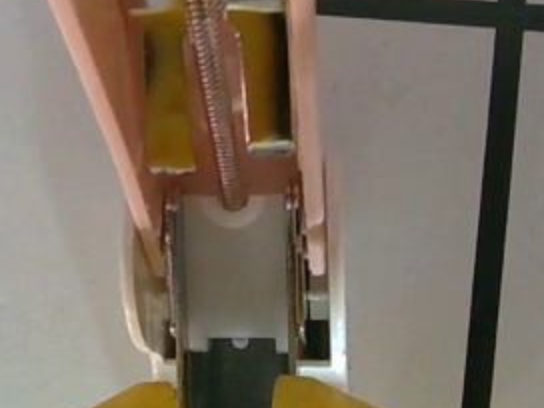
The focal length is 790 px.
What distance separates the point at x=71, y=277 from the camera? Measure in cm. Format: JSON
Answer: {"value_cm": 12.2}
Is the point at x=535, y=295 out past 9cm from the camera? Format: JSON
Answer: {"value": true}
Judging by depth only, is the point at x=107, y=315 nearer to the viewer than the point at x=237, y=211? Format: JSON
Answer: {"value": false}
